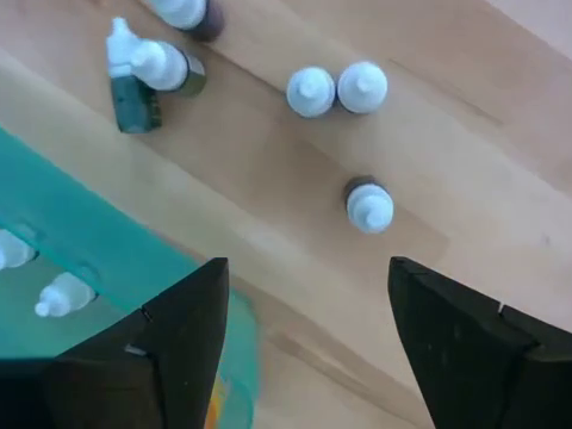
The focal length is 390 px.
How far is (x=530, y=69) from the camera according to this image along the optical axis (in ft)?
0.527

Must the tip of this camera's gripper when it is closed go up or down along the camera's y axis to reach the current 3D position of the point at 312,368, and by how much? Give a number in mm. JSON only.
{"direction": "down", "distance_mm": 63}

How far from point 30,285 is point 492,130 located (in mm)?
247

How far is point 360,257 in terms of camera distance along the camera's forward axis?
7.36 inches

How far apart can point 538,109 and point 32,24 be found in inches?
9.12

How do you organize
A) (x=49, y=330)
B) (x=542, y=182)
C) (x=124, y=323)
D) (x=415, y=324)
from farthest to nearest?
(x=49, y=330) → (x=542, y=182) → (x=415, y=324) → (x=124, y=323)

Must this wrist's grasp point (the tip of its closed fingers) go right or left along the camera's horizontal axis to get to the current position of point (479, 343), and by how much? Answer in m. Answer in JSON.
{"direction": "right", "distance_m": 0.026}

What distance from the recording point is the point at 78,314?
212 mm

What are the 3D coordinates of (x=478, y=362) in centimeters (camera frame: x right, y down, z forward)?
(3.4, 2.6, 6.9)

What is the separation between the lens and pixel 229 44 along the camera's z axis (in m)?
0.172

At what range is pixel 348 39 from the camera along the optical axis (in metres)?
0.166

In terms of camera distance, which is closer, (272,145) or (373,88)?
(373,88)

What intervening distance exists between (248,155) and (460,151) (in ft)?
0.312

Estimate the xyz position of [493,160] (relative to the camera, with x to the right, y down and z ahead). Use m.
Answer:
(0.091, -0.024, 0.170)

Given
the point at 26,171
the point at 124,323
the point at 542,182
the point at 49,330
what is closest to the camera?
the point at 124,323

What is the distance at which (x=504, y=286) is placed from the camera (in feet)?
0.597

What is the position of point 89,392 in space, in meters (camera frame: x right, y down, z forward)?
(-0.020, 0.018, 0.038)

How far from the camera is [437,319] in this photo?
8.2 cm

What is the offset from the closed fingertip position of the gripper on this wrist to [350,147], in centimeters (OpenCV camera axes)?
(2.0, -4.8, 6.6)

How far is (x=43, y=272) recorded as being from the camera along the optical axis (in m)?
0.209

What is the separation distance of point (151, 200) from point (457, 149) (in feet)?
0.477

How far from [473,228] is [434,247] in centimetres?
1.9

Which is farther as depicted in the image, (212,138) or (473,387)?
(212,138)

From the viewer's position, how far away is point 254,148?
0.181 m

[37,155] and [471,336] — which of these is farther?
[37,155]

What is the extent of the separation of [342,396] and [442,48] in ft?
0.574

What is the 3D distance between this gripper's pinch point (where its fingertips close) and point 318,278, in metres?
0.084
